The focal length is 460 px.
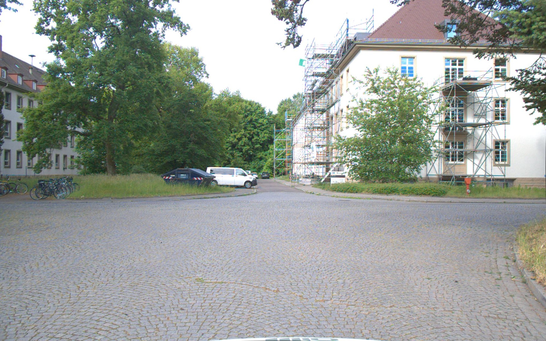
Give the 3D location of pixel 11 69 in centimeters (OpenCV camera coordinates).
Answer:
(-3872, -1361, 6675)

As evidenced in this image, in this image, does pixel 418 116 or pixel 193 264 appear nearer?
pixel 193 264

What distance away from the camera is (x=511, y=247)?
9.76m

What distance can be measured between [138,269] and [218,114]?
220ft

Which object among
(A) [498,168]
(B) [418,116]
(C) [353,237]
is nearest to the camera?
(C) [353,237]

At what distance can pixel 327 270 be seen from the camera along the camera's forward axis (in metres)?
7.09

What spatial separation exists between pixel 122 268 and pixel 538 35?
6693 millimetres

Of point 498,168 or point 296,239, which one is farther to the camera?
point 498,168

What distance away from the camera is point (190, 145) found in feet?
192

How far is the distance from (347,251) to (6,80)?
63.1 meters

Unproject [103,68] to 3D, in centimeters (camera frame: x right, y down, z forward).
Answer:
(-1652, -896, 4357)

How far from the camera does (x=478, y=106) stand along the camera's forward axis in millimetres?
40383

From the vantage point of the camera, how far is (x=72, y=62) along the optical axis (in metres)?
43.9

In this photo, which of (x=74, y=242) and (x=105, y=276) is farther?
(x=74, y=242)

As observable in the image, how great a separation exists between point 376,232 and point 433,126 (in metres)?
30.8

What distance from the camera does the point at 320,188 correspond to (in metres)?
40.6

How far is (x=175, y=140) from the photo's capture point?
5990 centimetres

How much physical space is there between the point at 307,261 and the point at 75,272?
364 cm

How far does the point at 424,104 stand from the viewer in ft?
114

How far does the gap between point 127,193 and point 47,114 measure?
21870 mm

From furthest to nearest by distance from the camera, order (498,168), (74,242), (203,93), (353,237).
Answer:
1. (203,93)
2. (498,168)
3. (353,237)
4. (74,242)

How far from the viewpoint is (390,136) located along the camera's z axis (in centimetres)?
3451

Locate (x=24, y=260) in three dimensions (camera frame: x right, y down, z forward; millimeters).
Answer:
(-4437, 1549, 8041)
